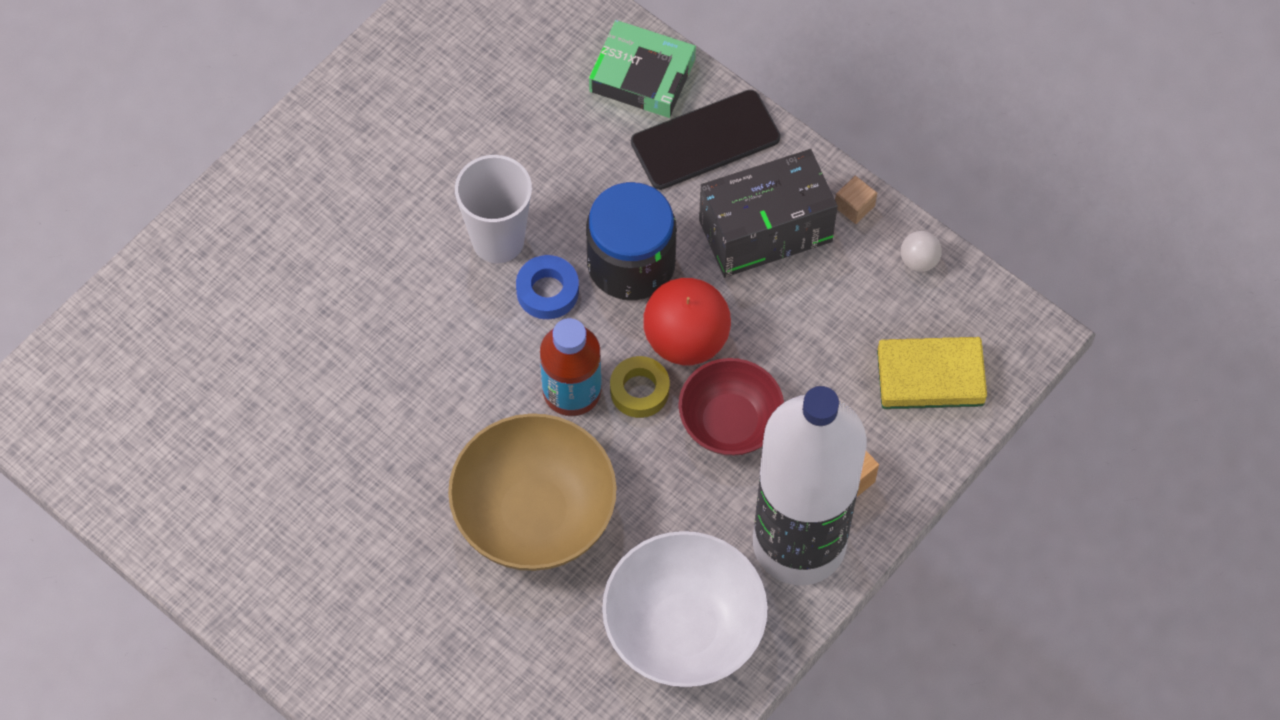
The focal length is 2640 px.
Which lies at a shorter distance from the camera: the cup at (494, 206) or point (56, 635)?
Answer: The cup at (494, 206)
I want to know how far the box at (767, 212) is from the camera. Give it in feet. Round it.
Answer: Approx. 8 feet
How far is the box at (767, 212) away from point (781, 100) (feet)? Round it.
Answer: Approx. 3 feet
Is it more than 3 feet from the camera to the bottle at (808, 487)?
Answer: Yes
Range to point (713, 636) (feet)? Round it.
Answer: Approx. 8 feet
In this picture, how far from the camera is point (883, 170) (feet)? Round it.
Answer: Approx. 11 feet
